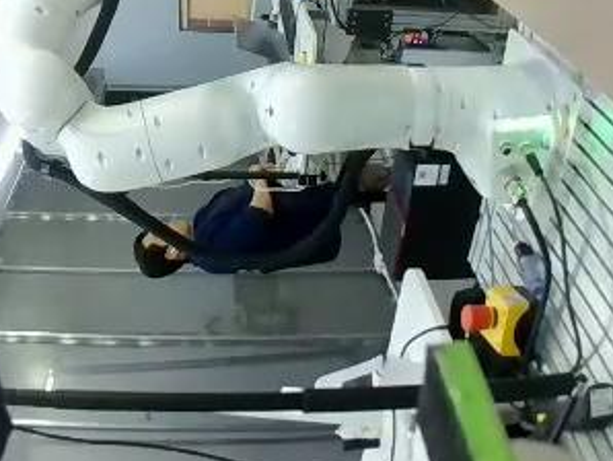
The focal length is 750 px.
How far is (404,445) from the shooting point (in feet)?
4.070

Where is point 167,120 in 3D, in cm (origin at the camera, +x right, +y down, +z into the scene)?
(-16.6, -13.2, 87.4)

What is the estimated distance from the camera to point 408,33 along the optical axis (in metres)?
2.466

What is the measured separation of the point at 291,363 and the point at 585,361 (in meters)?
3.168

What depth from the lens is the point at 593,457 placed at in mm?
839

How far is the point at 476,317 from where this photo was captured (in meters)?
1.011

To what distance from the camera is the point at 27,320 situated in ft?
12.934

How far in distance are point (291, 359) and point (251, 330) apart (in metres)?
0.281

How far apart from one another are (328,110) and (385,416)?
67.0cm

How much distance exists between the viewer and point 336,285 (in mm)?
4352

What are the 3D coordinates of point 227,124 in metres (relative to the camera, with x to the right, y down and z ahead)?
(-0.095, -0.128, 0.888)

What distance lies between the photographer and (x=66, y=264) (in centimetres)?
423.2

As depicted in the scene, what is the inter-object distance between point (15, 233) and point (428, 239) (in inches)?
115.02

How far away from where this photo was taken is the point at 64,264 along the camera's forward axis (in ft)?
13.878

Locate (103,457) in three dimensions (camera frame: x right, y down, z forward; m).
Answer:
(-0.961, 1.133, 3.450)

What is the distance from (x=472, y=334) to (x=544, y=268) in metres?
0.155

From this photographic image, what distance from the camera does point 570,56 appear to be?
643 millimetres

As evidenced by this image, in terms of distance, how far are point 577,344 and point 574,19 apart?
41.6 cm
